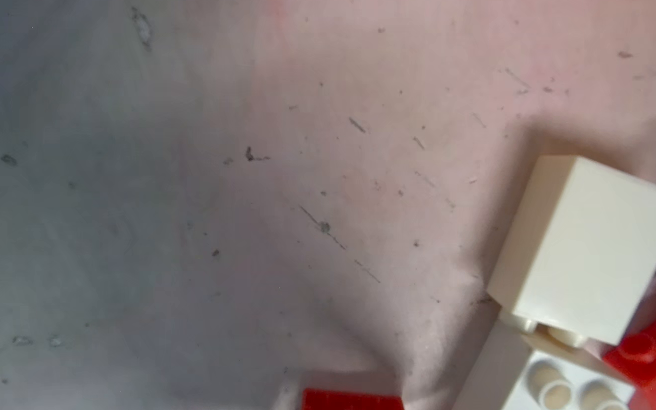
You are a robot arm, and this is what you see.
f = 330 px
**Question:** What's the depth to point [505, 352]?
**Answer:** About 8.5 centimeters.

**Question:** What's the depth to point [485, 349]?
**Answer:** About 9.3 centimeters.

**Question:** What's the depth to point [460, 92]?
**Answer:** About 8.5 centimeters.

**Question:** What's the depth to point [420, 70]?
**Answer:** About 8.5 centimeters.

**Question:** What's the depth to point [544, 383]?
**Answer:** About 7.5 centimeters.

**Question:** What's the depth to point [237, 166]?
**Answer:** About 8.9 centimeters.

